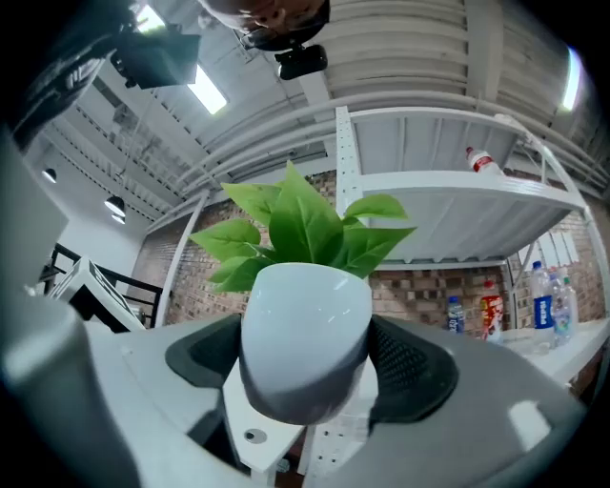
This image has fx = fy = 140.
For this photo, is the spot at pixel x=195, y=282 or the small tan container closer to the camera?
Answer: Not in frame
distance from camera to the spot at pixel x=317, y=278?
Answer: 2.5 in
Find the depth of the round white pot.
Answer: 2.2 in
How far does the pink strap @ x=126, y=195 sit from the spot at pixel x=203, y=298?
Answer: Not in frame
whats closer to the camera the spot at pixel x=336, y=304 or the spot at pixel x=195, y=303
Answer: The spot at pixel x=336, y=304
